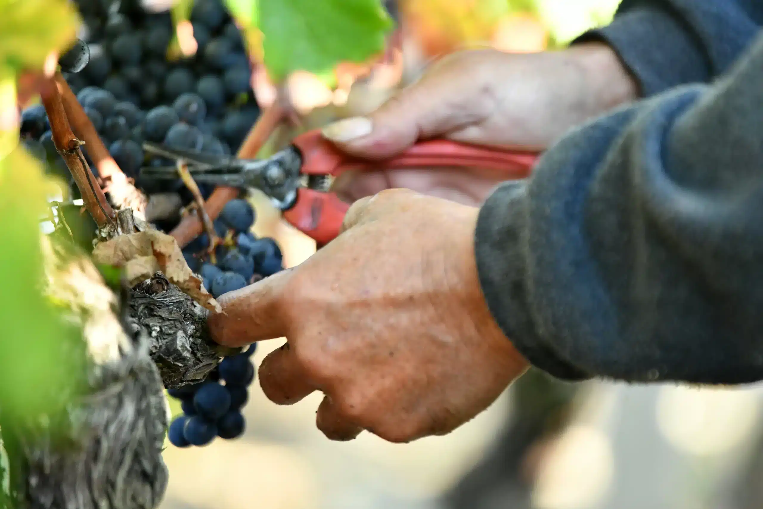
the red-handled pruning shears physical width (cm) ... 5.3
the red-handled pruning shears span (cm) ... 18.5
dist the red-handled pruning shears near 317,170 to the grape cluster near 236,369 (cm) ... 10.6
